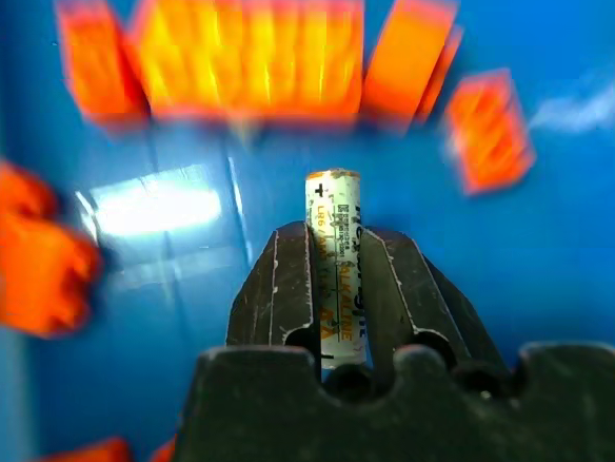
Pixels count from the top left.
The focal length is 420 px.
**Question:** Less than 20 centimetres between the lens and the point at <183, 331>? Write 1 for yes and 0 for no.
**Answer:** 1

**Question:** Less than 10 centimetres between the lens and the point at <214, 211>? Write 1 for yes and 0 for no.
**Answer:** 0

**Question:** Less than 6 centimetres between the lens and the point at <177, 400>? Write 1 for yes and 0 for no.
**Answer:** 0

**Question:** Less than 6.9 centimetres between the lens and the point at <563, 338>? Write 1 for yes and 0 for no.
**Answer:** 0

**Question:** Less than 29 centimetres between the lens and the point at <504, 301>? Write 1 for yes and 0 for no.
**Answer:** 1

